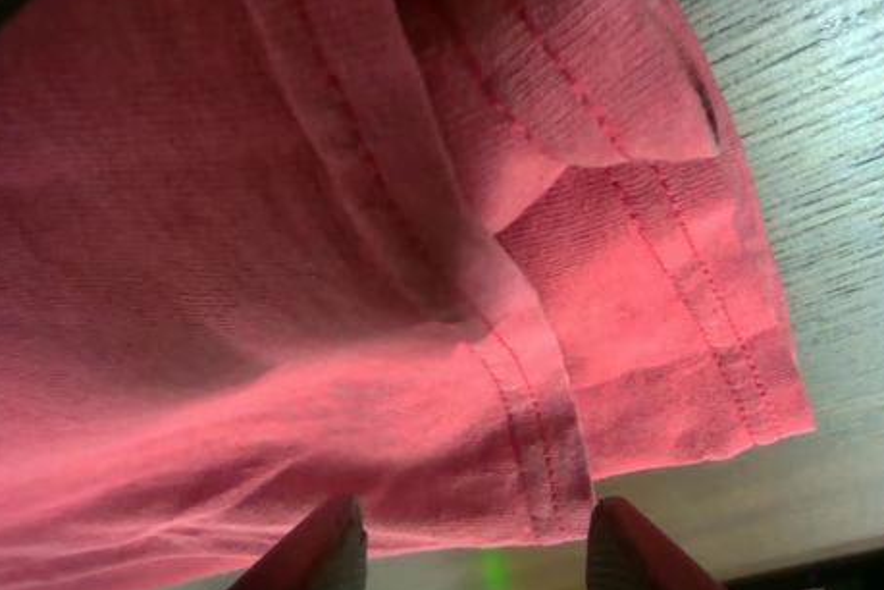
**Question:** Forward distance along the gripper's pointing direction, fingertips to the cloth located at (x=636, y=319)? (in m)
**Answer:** 0.039

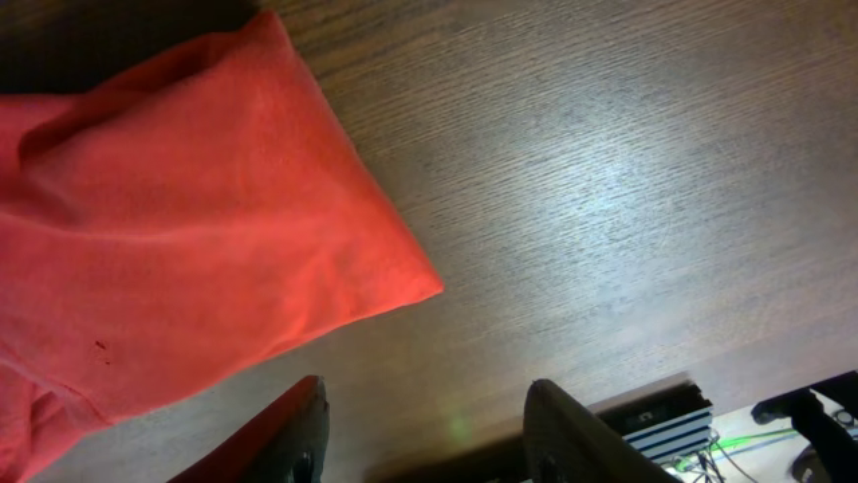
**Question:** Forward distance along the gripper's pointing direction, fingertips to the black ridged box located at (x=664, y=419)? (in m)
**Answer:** 0.184

